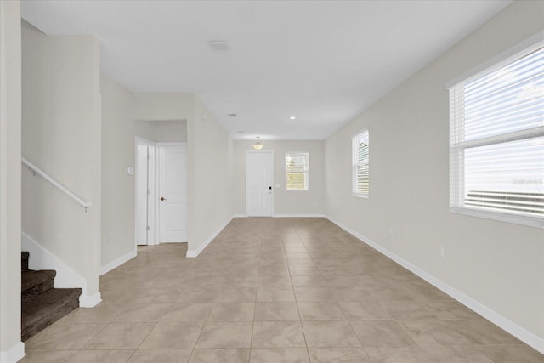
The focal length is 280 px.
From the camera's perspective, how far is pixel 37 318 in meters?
2.33

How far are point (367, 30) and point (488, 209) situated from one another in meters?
2.08

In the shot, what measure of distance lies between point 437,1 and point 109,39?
3161 millimetres

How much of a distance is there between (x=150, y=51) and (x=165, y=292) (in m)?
2.79

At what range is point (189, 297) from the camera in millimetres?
3062

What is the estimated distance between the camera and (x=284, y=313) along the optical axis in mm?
2656

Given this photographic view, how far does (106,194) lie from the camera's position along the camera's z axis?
392 centimetres

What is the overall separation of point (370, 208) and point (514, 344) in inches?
134

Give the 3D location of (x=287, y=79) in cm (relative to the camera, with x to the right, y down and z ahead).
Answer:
(23, -147, 398)

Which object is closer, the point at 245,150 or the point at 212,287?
the point at 212,287

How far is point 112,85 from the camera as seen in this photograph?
4.03m

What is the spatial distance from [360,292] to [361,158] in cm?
364

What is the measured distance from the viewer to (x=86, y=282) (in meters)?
2.84

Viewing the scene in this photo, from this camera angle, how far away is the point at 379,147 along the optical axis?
500cm

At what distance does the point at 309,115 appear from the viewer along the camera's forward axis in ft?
20.0

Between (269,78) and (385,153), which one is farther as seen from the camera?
(385,153)

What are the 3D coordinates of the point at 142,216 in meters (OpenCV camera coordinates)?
(-2.60, 0.70, 5.53)

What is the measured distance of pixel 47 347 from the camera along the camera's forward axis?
7.01ft

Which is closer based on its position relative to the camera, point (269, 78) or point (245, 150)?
point (269, 78)

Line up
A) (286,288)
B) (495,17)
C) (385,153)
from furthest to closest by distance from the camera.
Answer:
(385,153), (286,288), (495,17)

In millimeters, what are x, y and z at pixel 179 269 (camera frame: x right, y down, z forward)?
(-1339, 1283, 3996)

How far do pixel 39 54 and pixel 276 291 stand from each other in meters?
3.58

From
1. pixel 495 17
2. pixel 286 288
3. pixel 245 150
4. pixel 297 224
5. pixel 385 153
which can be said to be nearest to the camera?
pixel 495 17
